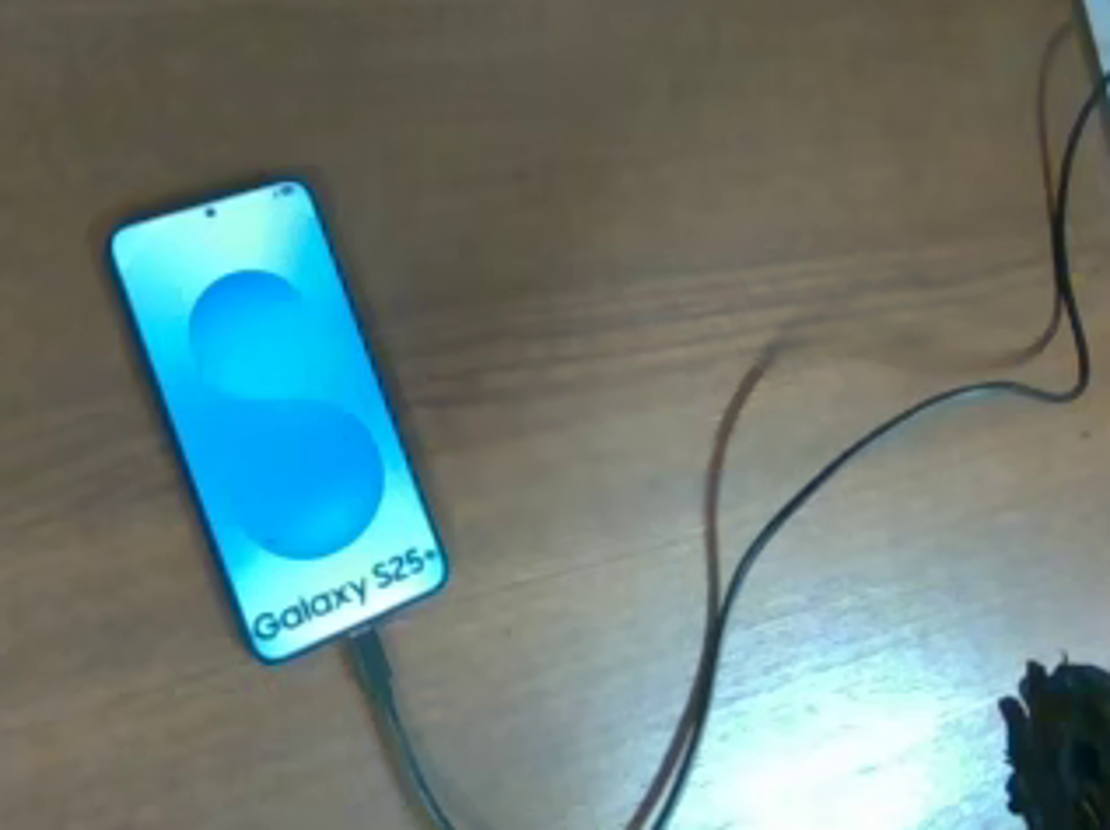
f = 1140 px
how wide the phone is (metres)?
roughly 0.074 meters
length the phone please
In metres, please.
roughly 0.158 meters
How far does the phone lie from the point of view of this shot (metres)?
roughly 0.398 meters
